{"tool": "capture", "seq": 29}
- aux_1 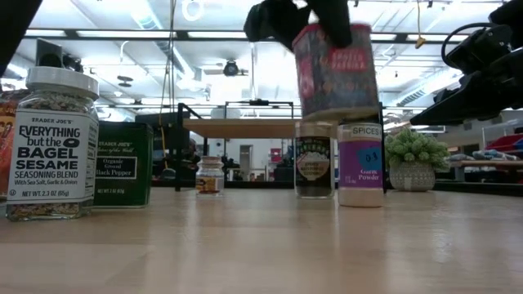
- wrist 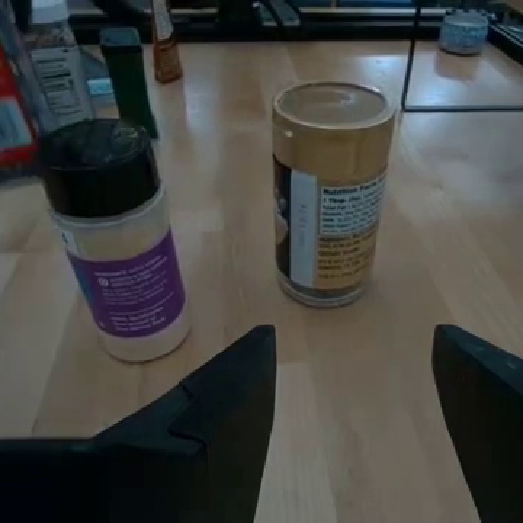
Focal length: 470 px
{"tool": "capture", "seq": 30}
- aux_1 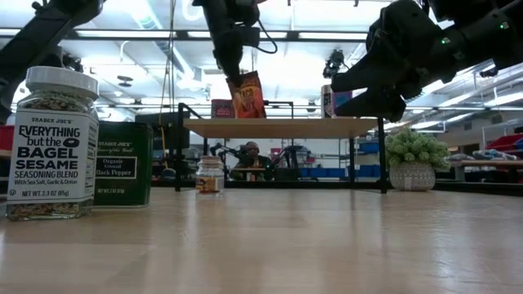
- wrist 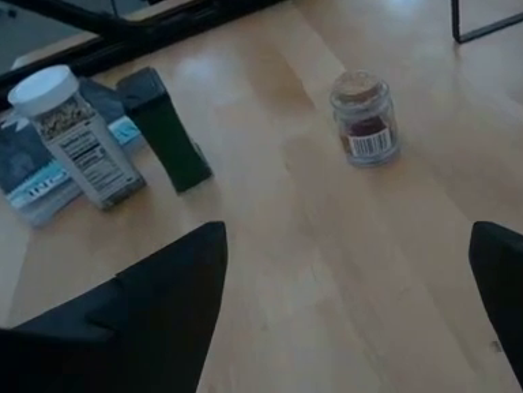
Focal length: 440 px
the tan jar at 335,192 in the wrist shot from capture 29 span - 12.2 cm
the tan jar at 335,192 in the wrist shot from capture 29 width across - 5.5 cm
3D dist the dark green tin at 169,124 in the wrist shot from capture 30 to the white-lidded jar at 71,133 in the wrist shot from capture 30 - 7.1 cm
